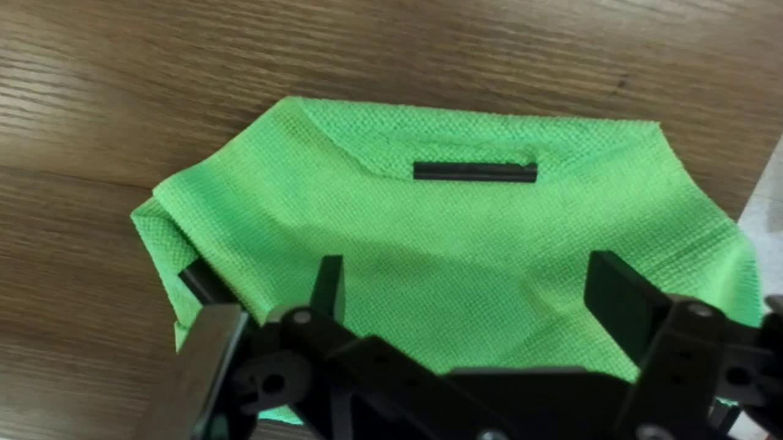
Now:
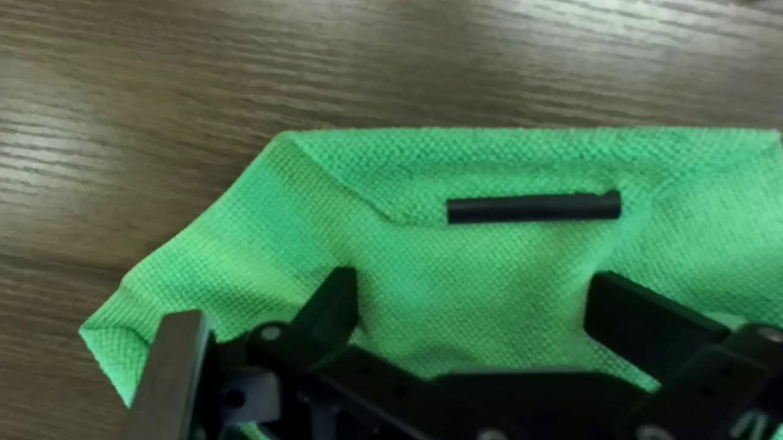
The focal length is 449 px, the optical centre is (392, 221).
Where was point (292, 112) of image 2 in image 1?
[234, 59]
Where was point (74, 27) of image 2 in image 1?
out of view
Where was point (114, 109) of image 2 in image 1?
[92, 51]
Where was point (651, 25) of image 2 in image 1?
out of view
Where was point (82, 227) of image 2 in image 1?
[71, 146]
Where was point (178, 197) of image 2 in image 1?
[147, 124]
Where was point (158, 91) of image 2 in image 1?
[127, 38]
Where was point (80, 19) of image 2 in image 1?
out of view
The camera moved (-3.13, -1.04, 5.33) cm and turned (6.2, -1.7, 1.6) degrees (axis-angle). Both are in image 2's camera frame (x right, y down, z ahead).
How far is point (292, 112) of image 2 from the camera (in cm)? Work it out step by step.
In image 1: (234, 59)
Lens distortion: small
Without the rotation = (234, 59) rotated by (-6.2, 1.7, -1.6) degrees = (250, 117)
Parallax in x = 250 − 292 = -42 px
Pixels from centre = 250 − 392 = -142 px
Depth = (focal length × move right − pixels from centre × move ahead) / parallax = (449 × (-3.13) − (-142) × 5.33) / (-42) = (-1405.37 − (-756.86)) / (-42) = -648.51 / (-42) = 15.4 cm
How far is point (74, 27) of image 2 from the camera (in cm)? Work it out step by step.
In image 1: out of view, so can't triangulate
Depth by eye ≈ 15.9 cm
